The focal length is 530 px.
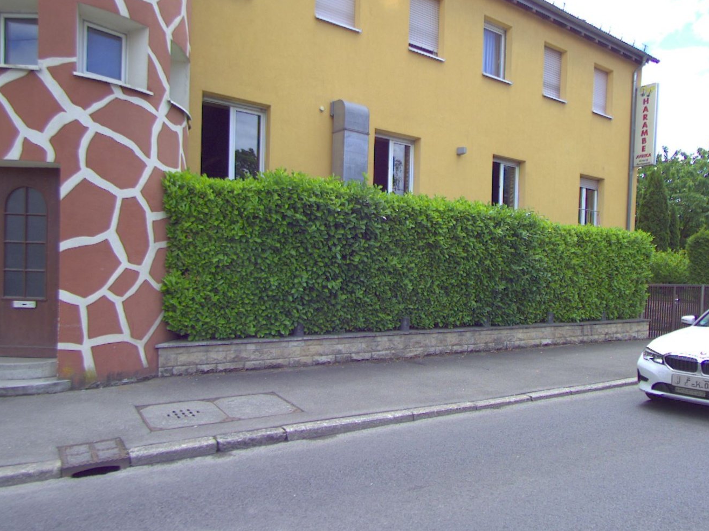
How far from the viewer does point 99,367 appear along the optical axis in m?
6.13

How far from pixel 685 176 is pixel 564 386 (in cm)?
1959

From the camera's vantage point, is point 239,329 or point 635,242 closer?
point 239,329

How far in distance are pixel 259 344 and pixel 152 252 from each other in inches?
75.0

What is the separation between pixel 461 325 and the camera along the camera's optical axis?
971 cm

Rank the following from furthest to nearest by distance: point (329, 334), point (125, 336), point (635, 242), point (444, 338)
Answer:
point (635, 242) > point (444, 338) > point (329, 334) > point (125, 336)

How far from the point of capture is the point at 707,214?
2292 centimetres

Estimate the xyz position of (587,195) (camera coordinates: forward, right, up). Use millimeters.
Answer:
(17206, 7481, 2141)

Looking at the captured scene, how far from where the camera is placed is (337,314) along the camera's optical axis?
27.4 feet

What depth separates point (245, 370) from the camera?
7305 millimetres

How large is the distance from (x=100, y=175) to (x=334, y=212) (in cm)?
321

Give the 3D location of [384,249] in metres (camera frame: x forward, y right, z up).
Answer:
(8.72, 0.48, 0.25)

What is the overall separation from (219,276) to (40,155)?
252cm

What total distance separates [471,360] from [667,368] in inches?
110

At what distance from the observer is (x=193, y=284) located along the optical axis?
709 centimetres

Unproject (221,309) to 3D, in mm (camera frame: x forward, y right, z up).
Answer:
(7288, -1836, -593)

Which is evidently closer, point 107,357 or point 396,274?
point 107,357

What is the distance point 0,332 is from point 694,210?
80.1ft

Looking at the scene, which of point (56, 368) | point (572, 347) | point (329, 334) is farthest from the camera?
point (572, 347)

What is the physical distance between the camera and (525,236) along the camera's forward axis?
1053 centimetres

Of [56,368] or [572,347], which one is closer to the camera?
[56,368]

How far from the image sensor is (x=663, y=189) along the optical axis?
2309cm

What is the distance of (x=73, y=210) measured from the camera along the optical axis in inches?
236
